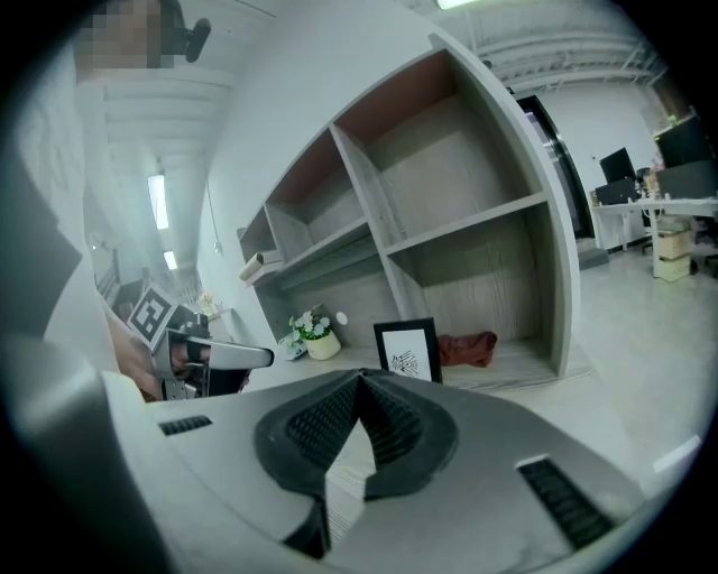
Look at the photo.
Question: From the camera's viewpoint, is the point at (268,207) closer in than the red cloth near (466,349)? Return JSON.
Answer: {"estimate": false}

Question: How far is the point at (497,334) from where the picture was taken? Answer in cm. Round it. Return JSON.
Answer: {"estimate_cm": 31}

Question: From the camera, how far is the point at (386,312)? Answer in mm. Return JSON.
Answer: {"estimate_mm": 472}

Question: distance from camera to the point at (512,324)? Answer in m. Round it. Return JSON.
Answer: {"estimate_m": 0.29}

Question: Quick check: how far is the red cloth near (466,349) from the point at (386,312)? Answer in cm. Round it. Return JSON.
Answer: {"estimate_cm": 23}

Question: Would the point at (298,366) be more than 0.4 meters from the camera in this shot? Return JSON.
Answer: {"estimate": true}

